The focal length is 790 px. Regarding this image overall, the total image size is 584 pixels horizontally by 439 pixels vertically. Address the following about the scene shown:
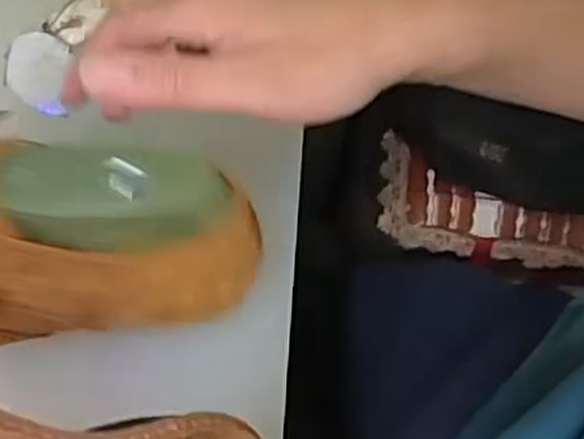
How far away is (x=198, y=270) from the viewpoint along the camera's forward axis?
33.7 cm

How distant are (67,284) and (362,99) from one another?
14.9 centimetres

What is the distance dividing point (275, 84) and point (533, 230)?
435 millimetres

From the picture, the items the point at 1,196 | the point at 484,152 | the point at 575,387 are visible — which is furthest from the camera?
the point at 484,152

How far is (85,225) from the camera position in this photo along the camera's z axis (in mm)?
310

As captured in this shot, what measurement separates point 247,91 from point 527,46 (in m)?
0.127

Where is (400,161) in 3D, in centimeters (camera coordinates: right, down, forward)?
(9.4, -5.1, 71.0)

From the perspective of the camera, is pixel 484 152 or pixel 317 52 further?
pixel 484 152

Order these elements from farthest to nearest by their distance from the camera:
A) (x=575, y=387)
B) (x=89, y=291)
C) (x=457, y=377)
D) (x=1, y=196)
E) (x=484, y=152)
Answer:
(x=484, y=152) → (x=457, y=377) → (x=575, y=387) → (x=89, y=291) → (x=1, y=196)

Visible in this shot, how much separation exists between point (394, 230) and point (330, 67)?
390 mm

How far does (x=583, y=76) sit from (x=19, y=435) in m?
0.293

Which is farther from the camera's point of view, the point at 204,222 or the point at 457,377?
the point at 457,377

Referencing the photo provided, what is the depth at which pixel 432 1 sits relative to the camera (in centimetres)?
34.0

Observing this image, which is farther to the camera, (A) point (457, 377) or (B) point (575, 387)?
(A) point (457, 377)

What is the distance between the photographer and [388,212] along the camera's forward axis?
0.695 metres

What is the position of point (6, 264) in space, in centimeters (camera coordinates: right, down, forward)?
(-12.2, 1.9, 32.8)

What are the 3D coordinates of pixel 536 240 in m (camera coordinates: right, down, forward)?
(0.202, 0.017, 0.694)

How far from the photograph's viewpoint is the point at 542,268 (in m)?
0.711

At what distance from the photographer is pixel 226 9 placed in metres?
0.327

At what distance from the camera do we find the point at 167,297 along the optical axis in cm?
34.3

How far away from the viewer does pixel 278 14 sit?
0.321 meters

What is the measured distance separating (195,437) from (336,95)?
0.473ft

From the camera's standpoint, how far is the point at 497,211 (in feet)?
2.259
